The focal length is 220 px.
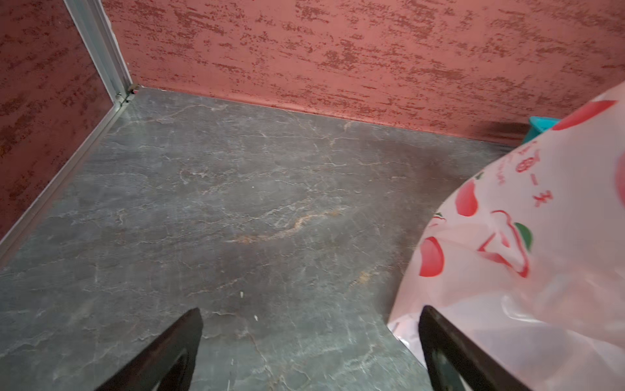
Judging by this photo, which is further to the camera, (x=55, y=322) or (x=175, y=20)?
(x=175, y=20)

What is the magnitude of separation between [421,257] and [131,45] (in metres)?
0.595

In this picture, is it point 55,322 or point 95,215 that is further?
point 95,215

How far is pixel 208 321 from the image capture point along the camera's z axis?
0.760 ft

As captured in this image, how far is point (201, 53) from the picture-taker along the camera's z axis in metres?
0.425

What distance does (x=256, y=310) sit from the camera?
247 mm

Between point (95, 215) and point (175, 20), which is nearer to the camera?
point (95, 215)

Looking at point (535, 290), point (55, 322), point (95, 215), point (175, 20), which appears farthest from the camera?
point (175, 20)

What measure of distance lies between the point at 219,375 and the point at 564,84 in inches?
33.47

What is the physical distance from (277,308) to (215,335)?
6.7cm

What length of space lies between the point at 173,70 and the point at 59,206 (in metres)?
0.306

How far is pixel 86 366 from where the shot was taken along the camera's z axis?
0.637 ft

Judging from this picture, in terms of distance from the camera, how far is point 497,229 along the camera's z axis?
210mm

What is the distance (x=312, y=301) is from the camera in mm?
265

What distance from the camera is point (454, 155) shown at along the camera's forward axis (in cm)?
52.2

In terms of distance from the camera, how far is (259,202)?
33.2 cm

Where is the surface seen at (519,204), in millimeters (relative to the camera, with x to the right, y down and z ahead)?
(189, 9, 198)

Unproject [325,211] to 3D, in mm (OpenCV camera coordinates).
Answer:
(24, 27, 348)

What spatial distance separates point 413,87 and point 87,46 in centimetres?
62.8

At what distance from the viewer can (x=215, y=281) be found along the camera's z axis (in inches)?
10.07

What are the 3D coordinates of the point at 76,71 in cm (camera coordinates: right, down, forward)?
(-38.7, -18.9, 36.1)

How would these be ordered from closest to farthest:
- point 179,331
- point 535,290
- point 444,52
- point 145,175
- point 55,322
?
point 179,331, point 535,290, point 55,322, point 145,175, point 444,52

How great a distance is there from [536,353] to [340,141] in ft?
1.247
